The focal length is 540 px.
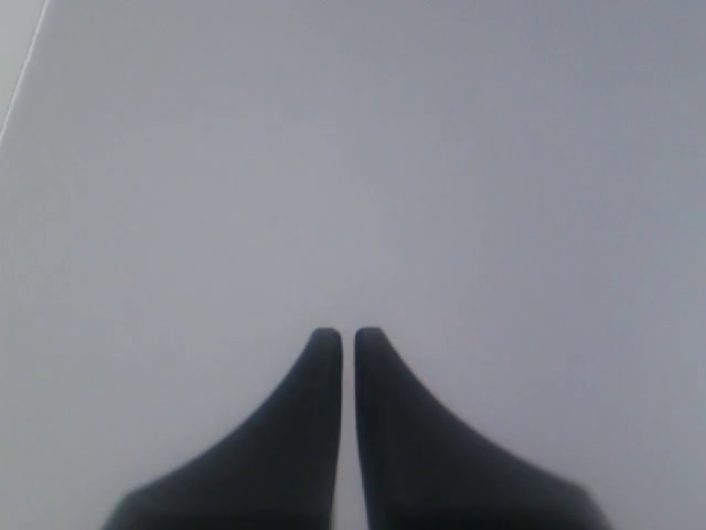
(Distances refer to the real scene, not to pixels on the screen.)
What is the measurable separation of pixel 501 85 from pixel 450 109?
0.144ft

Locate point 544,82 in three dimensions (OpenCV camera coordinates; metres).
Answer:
(0.153, -0.125, 0.434)

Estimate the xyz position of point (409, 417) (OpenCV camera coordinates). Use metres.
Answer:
(0.009, 0.026, 0.079)

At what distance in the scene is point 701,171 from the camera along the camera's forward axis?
0.39m

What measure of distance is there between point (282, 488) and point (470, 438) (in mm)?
31

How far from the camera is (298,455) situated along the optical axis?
6.6 cm

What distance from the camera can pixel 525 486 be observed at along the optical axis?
59 millimetres

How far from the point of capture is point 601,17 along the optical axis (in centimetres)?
42.8

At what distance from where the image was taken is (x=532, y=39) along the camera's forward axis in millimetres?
441

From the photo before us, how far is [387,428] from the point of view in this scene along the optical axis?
0.07m

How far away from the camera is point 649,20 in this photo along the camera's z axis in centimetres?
41.8

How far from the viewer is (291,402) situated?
0.272 ft

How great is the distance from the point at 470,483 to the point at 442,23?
462 millimetres

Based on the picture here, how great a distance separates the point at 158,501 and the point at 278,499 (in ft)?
0.04

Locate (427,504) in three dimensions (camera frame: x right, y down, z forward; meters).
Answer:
(0.007, 0.026, 0.053)

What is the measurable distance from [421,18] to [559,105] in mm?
140

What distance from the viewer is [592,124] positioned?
16.50 inches
